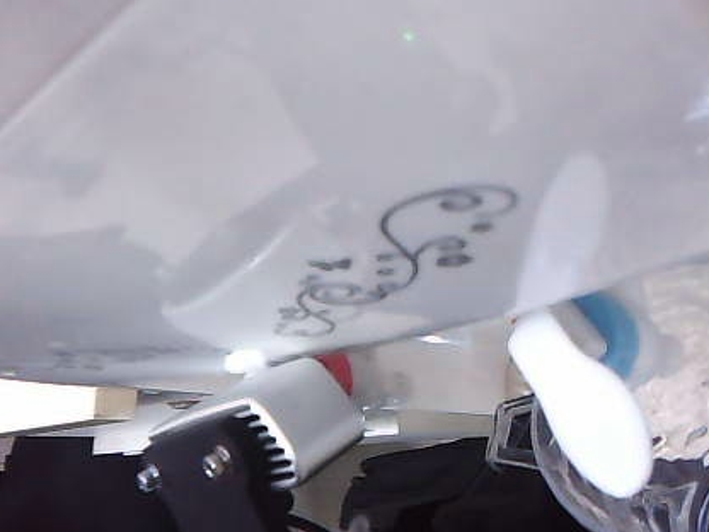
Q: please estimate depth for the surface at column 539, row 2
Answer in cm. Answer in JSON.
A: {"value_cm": 6.4}
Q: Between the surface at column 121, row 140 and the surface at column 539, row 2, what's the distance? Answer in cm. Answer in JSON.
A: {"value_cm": 4.8}
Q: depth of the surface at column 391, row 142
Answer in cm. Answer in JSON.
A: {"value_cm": 8.7}
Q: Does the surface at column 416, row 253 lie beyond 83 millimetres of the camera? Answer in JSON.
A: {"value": true}
